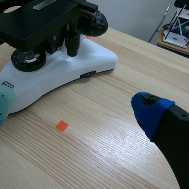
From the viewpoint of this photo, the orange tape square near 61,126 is 30.7 cm away.
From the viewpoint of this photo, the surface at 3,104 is 9.8 cm away.
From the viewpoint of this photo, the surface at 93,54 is 36.0 cm away.
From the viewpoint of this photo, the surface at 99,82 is 38.7 cm away.
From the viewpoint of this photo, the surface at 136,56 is 46.7 cm away.
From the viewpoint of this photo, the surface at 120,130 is 31.9 cm away.
